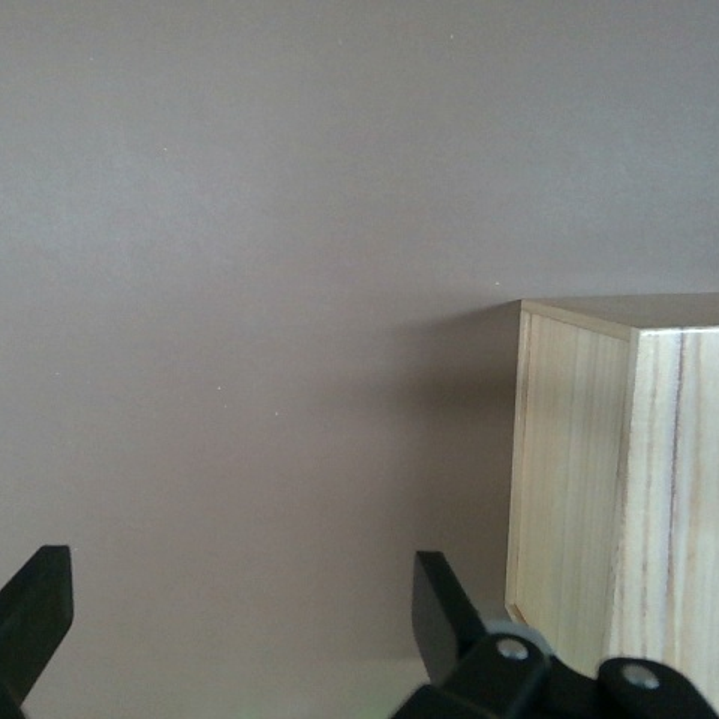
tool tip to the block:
36 cm
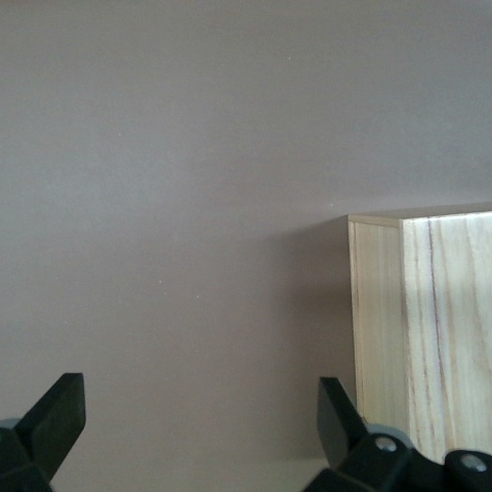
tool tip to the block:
37 cm
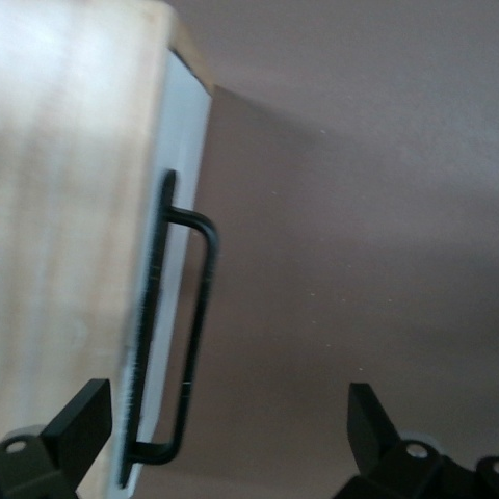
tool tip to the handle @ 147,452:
10 cm
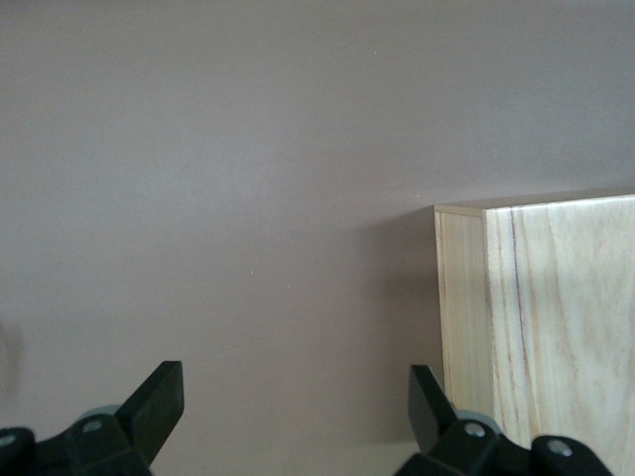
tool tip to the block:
36 cm
